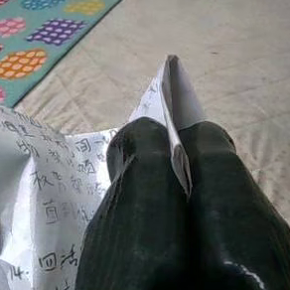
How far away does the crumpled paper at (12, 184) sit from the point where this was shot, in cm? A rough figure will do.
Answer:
9 cm
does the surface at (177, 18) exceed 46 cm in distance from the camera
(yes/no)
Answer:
yes
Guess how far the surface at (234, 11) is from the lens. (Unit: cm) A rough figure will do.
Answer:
107 cm
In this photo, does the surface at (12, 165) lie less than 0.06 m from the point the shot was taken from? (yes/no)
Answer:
no
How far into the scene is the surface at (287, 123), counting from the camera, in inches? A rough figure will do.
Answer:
28 in
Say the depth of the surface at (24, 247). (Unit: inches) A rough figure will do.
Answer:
3 in
